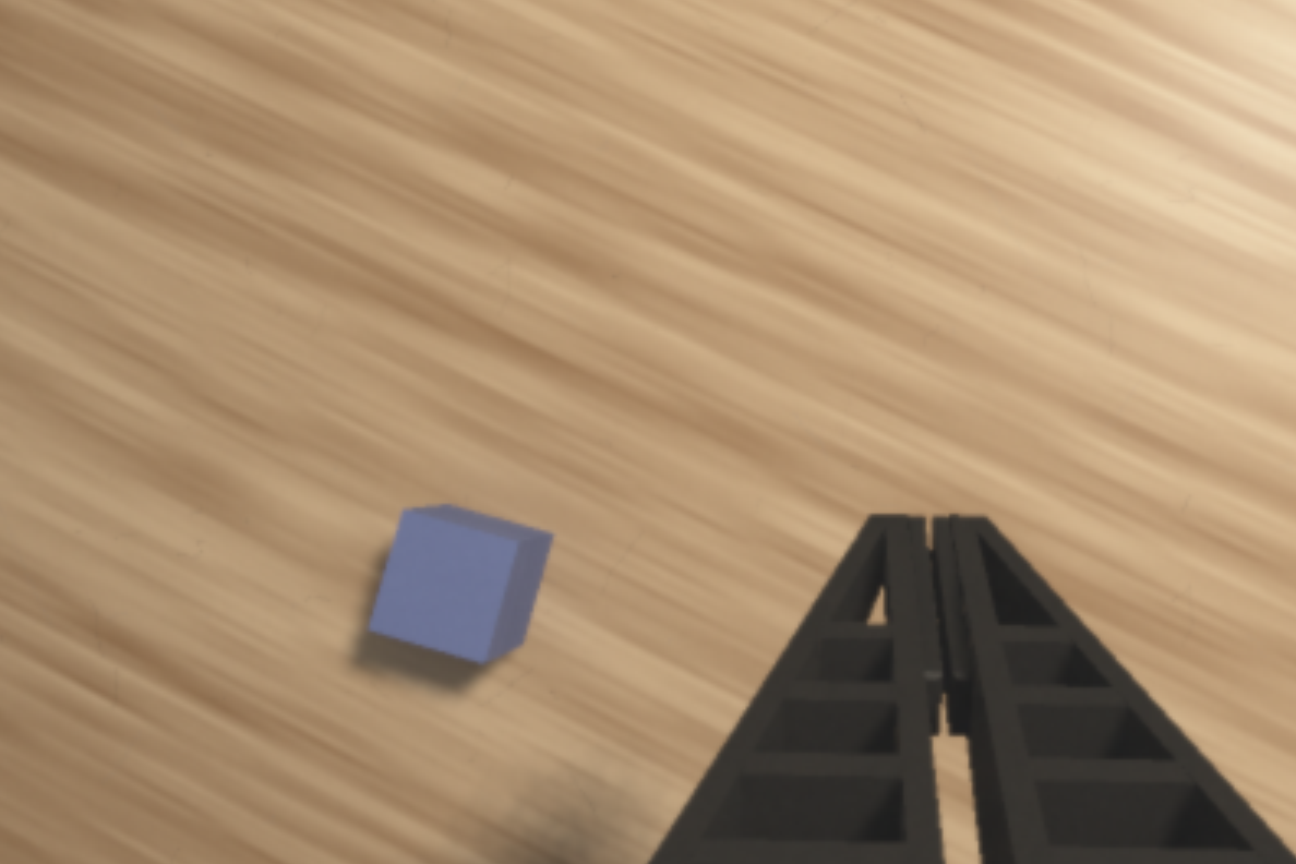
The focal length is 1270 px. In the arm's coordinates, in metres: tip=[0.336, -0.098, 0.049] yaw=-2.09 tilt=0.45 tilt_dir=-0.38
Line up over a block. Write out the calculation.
Block: at (459, 580)
Going straight down, the gripper lands at: (924, 497)
Gap right in the picture ≈ -0.099 m
Gap up in the picture ≈ -0.020 m
Picture right, in the arm's axes = (cos(yaw), sin(yaw)) = (cos(-2.09), sin(-2.09)) = (-0.496, -0.868)
Picture up, in the arm's axes = (-sin(yaw), cos(yaw)) = (0.868, -0.496)
Move = gap right × picture right + gap up × picture up = -0.099 × (-0.496, -0.868) + (-0.020) × (0.868, -0.496) = (0.032, 0.096) m
New position = tip + move = (0.336, -0.098) + (0.032, 0.096) = (0.368, -0.002) m
Length of the move = √(0.032² + 0.096²) = 0.101 m
Lined up before the move (within 0.02 m)? 0.101 ≥ 0.02, so no
